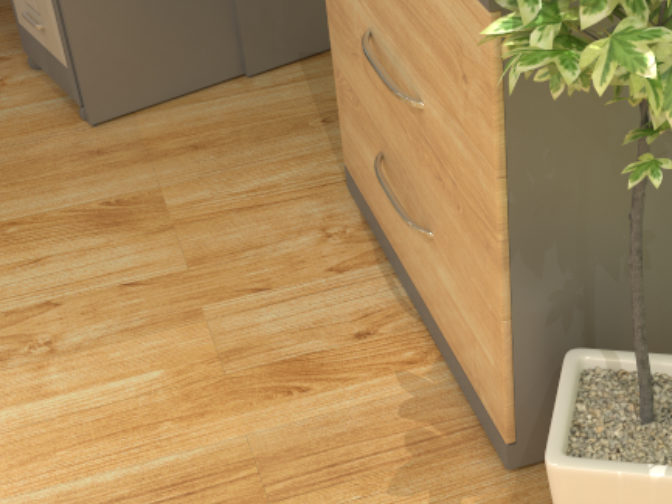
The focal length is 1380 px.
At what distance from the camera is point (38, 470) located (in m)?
2.71

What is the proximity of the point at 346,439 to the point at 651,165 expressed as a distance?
1.10 meters

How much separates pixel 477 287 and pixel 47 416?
3.16 ft

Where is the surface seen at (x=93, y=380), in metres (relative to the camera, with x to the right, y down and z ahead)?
(-0.51, 0.27, 2.93)

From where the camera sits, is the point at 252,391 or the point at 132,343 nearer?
the point at 252,391

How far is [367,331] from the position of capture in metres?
2.97

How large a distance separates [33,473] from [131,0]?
4.99 ft

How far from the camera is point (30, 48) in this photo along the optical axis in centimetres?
411

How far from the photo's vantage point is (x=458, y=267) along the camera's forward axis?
2.56 metres

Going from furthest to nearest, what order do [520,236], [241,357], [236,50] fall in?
1. [236,50]
2. [241,357]
3. [520,236]

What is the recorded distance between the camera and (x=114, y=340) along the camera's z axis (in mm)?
3038

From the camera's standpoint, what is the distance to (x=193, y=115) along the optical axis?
12.7ft

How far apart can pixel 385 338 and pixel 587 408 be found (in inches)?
30.1

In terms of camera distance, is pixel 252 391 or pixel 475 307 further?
pixel 252 391

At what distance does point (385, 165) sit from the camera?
2969mm

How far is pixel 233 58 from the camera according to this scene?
13.1ft

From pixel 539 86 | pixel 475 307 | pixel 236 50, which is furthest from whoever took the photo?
pixel 236 50

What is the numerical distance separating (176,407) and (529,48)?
139 centimetres

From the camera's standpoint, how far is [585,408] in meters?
2.24

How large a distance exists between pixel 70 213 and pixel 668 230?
1.69m

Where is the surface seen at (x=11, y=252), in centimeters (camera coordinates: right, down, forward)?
(-78, 0, 338)

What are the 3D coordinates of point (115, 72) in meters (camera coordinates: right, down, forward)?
(-0.60, -0.49, 3.82)

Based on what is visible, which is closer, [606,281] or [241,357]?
[606,281]
